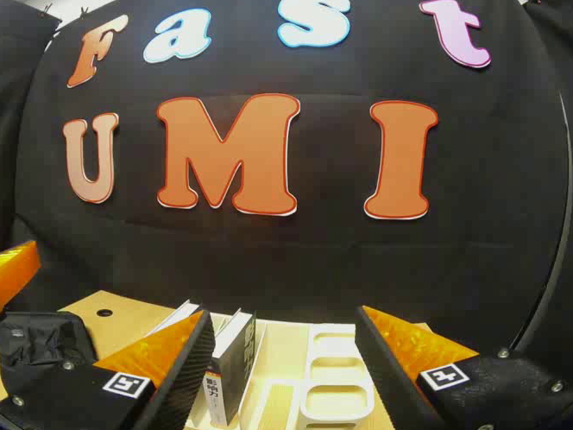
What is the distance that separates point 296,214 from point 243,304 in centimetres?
33.6

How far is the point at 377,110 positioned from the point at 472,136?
0.248 meters

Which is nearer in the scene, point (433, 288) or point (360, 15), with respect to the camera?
point (360, 15)

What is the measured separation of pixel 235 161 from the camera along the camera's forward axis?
61.2 cm

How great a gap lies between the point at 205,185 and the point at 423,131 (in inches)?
20.62

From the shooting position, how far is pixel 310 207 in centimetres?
61.9

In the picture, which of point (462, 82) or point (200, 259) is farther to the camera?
point (200, 259)

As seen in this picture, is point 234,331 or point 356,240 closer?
point 234,331

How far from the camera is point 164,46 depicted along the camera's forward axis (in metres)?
0.577

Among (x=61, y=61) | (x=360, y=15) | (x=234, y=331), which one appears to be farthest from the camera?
(x=61, y=61)

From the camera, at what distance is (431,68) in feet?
1.622

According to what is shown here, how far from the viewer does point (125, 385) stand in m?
0.064

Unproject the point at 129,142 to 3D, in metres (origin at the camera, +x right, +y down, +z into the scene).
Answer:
(-0.426, -0.221, 0.643)

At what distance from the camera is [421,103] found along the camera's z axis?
52.0cm

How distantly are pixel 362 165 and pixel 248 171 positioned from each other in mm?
256

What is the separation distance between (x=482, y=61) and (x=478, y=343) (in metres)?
0.934

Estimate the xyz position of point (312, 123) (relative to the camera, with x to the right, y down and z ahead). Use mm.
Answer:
(59, -222, 568)

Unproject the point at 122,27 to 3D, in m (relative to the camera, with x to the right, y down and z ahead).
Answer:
(-0.528, -0.682, 0.572)

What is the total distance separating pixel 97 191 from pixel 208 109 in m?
0.455

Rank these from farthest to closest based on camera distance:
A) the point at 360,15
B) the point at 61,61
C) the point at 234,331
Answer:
the point at 61,61
the point at 360,15
the point at 234,331

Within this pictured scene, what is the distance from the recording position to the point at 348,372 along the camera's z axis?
0.336 m

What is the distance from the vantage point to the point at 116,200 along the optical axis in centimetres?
69.9

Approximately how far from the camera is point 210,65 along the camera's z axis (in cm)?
57.2
